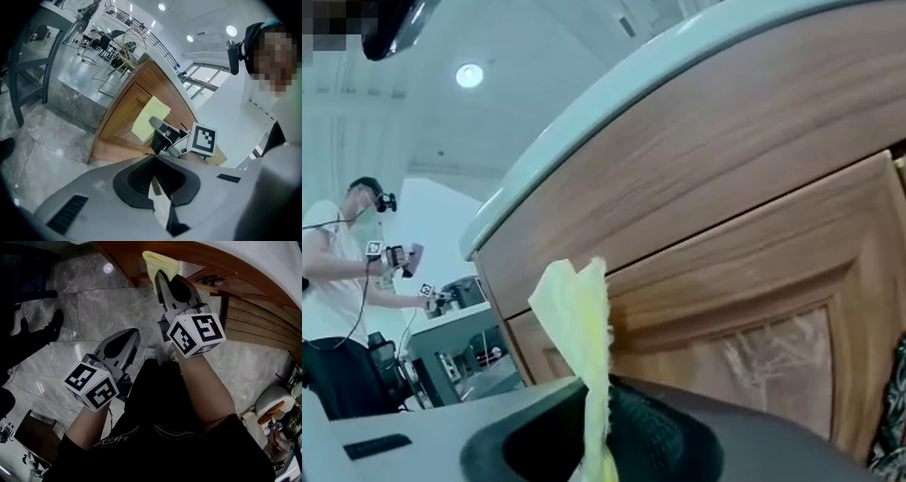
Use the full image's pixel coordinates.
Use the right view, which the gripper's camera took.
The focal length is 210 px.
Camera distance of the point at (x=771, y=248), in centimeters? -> 7.3 cm or so.
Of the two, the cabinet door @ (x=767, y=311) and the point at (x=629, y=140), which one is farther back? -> The point at (x=629, y=140), I'd say.
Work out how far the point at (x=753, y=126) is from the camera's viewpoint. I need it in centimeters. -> 7.2 cm or so.
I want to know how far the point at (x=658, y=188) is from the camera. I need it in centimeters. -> Somewhere near 9.5 cm.
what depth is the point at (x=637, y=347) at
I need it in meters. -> It's 0.111 m away.
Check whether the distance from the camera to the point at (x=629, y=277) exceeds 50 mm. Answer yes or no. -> Yes
